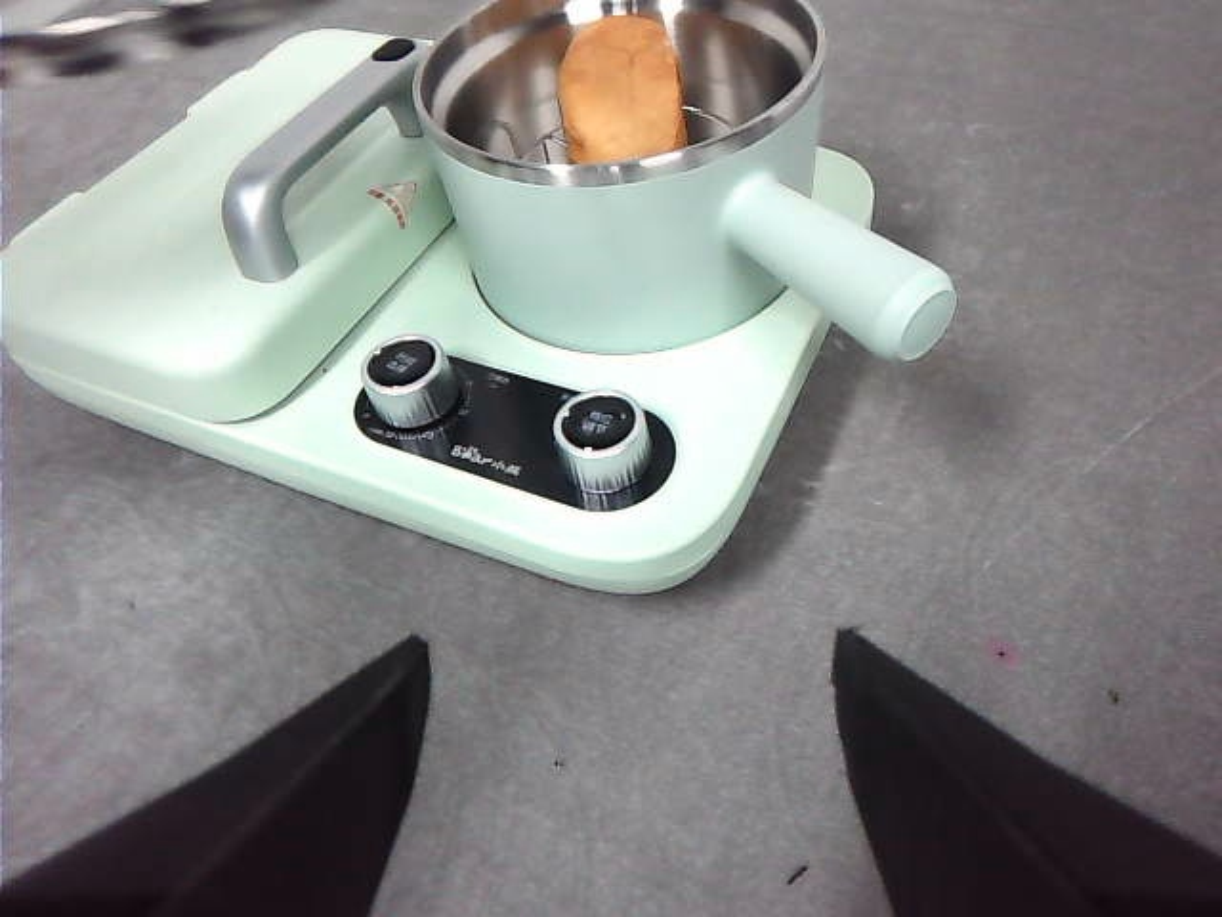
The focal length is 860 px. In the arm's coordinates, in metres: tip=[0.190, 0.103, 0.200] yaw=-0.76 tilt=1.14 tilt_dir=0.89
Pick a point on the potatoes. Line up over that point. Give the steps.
Potatoes: pixel (621, 86)
Going straight down, the gripper lands: below the picture
Error right in the picture ~ -0.010 m
Error up in the picture ~ 0.264 m
Picture right, in the arm's axes = (cos(yaw), sin(yaw)) = (cos(-0.76), sin(-0.76)) = (0.725, -0.689)
Picture up, in the arm's axes = (-sin(yaw), cos(yaw)) = (0.689, 0.725)
Move = error right * picture right + error up * picture up = -0.010 * (0.725, -0.689) + 0.264 * (0.689, 0.725) = (0.175, 0.198) m
New position = tip + move = (0.190, 0.103) + (0.175, 0.198) = (0.365, 0.301) m
Length of the move = sqrt(0.175**2 + 0.198**2) = 0.264 m
Lined up to begin with (within 0.02 m)? 0.264 >= 0.02, so no
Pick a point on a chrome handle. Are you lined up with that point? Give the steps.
Chrome handle: pixel (287, 149)
Going straight down, the gripper lands: below the picture
Error right in the picture ~ -0.145 m
Error up in the picture ~ 0.261 m
Picture right, in the arm's axes = (cos(yaw), sin(yaw)) = (cos(-0.76), sin(-0.76)) = (0.725, -0.689)
Picture up, in the arm's axes = (-sin(yaw), cos(yaw)) = (0.689, 0.725)
Move = error right * picture right + error up * picture up = -0.145 * (0.725, -0.689) + 0.261 * (0.689, 0.725) = (0.075, 0.289) m
New position = tip + move = (0.190, 0.103) + (0.075, 0.289) = (0.265, 0.392) m
Length of the move = sqrt(0.075**2 + 0.289**2) = 0.299 m
Lined up (within 0.02 m)? 0.299 >= 0.02, so no
